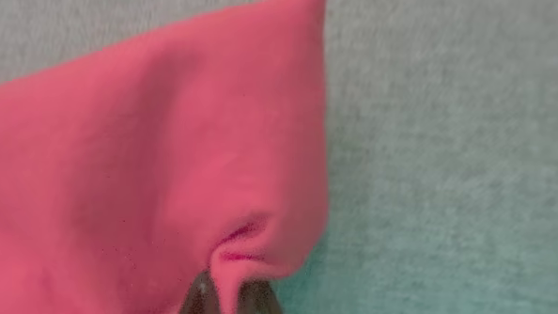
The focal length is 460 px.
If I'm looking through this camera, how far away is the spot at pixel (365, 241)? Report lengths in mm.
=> I'd estimate 113 mm.
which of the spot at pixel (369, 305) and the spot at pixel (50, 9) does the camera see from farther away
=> That would be the spot at pixel (50, 9).
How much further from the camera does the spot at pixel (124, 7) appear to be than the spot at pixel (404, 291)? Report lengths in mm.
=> It's 46 mm farther away.
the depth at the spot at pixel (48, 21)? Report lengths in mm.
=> I'd say 157 mm.
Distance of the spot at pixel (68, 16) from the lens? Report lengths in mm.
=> 156 mm, roughly.
